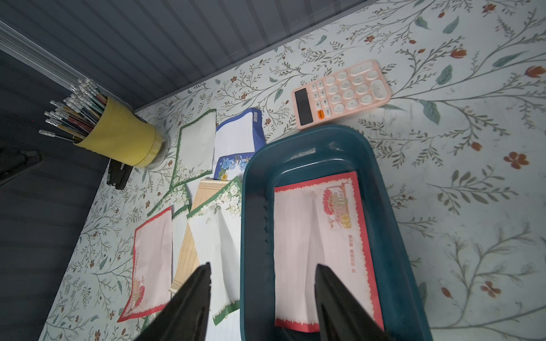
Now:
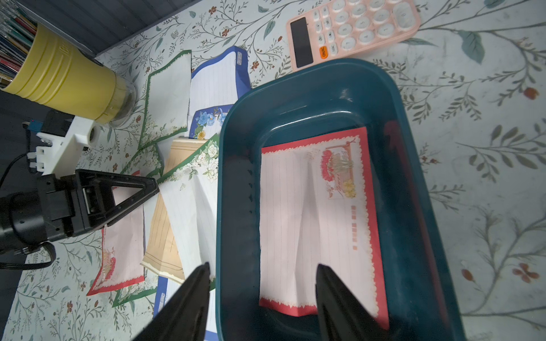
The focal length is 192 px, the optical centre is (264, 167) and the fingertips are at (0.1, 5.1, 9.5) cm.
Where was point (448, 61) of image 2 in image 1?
[414, 122]
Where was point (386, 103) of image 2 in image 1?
[365, 156]
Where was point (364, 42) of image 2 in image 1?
[350, 107]
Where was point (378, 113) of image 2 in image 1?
[363, 162]
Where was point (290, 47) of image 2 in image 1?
[295, 109]
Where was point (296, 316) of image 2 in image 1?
[307, 332]
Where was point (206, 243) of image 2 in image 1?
[228, 269]
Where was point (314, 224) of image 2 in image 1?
[319, 251]
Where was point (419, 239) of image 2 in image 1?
[396, 259]
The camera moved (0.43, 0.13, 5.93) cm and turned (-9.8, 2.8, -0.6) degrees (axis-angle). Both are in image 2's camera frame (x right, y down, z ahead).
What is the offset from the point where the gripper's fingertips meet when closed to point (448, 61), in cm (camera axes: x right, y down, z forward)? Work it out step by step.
Same point in image 1: (414, 122)
Lens distortion: small
Corrected for the turn = (414, 122) rotated by (9.8, -2.8, 0.6) degrees = (408, 90)
Parallax in x = 408 - 448 = -40 px
Pixels from centre = 408 - 264 = 144 px
Depth = (focal length * move right - pixels from centre * move ahead) / parallax = (192 * 0.43 - 144 * 5.93) / (-40) = (82.56 - 853.92) / (-40) = -771.36 / (-40) = 19.3 cm
Right of the camera ~ 18.6 cm
Down from the camera ~ -10.0 cm
Offset = (right, down, depth) - fingertips = (18.6, -10.0, 19.3) - (0.1, 5.1, 9.5) = (18.5, -15.1, 9.8) cm
Between the fingers? no
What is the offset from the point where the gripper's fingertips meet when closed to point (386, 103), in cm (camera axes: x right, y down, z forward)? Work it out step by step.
Same point in image 1: (365, 156)
Lens distortion: small
Corrected for the turn = (365, 156) rotated by (9.8, -2.8, 0.6) degrees = (356, 124)
Parallax in x = 356 - 386 = -30 px
Pixels from centre = 356 - 264 = 92 px
Depth = (focal length * move right - pixels from centre * move ahead) / parallax = (192 * 0.43 - 92 * 5.93) / (-30) = (82.56 - 545.56) / (-30) = -463 / (-30) = 15.4 cm
Right of the camera ~ 9.8 cm
Down from the camera ~ -4.8 cm
Offset = (right, down, depth) - fingertips = (9.8, -4.8, 15.4) - (0.1, 5.1, 9.5) = (9.7, -9.9, 5.9) cm
Between the fingers? no
